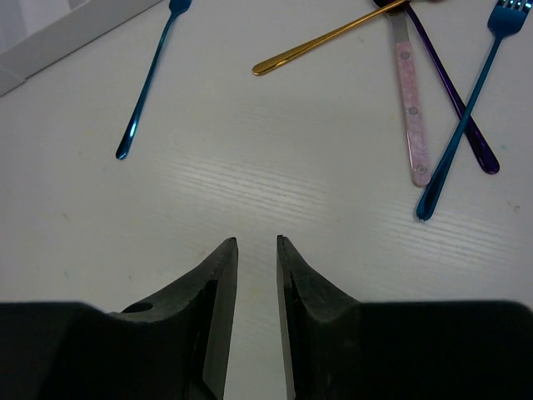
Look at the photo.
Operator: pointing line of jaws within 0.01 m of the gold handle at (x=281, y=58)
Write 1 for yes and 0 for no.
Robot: 0
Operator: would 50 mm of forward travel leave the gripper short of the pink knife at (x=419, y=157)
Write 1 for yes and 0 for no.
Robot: 1
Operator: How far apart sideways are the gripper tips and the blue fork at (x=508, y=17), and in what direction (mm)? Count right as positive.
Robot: +190
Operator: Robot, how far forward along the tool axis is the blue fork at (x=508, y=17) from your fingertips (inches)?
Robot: 7.4
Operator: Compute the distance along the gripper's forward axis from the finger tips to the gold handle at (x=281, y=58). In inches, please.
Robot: 8.1
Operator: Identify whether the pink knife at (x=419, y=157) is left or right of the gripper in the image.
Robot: right
